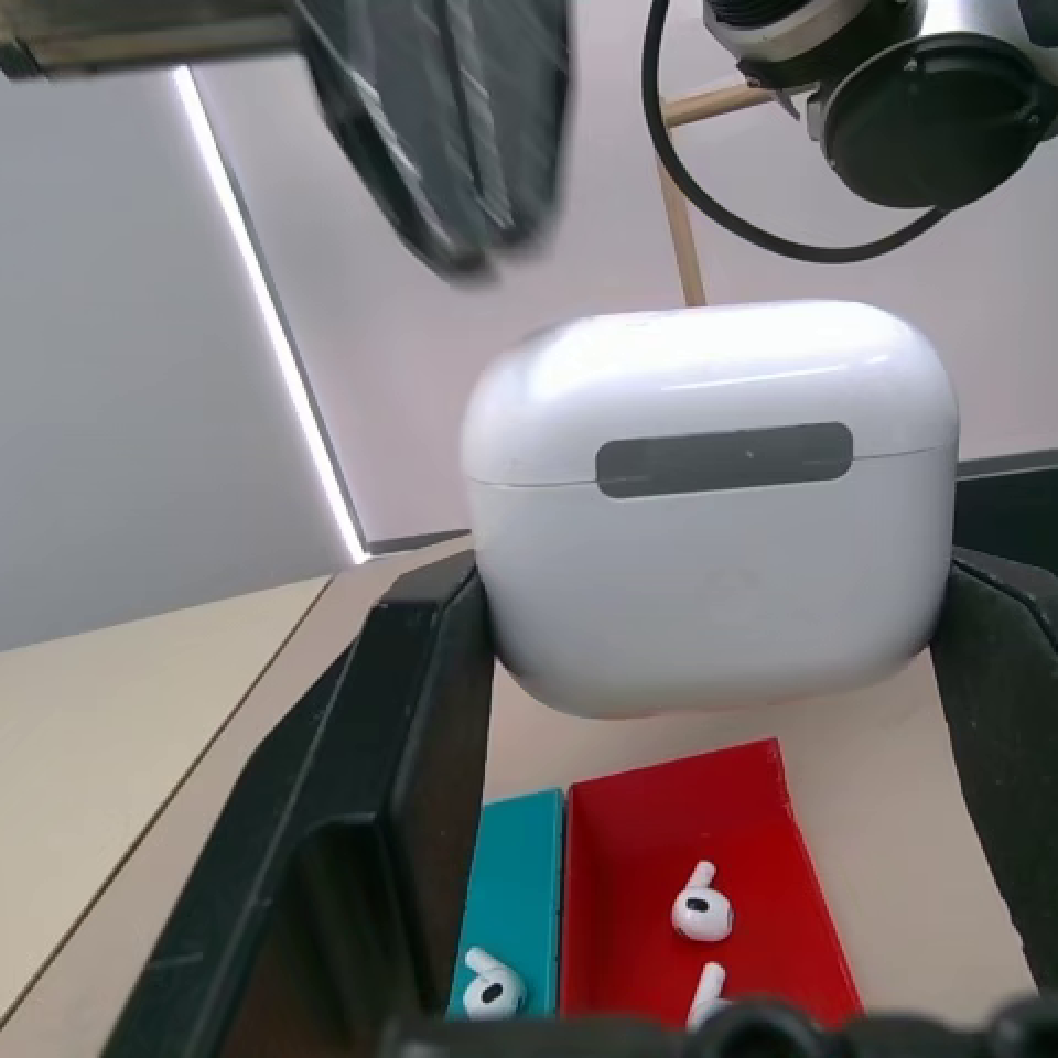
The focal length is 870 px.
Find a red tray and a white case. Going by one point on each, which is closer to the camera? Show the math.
Red tray: pixel (642, 825), depth ~ 29.3 cm
White case: pixel (710, 490), depth ~ 8.4 cm
Compare the depths: 8.4 < 29.3
Closer: white case
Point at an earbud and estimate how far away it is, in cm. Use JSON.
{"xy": [702, 913], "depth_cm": 25.2}
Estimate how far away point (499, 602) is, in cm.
9.1
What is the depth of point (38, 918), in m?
0.350
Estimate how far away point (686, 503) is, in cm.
8.4
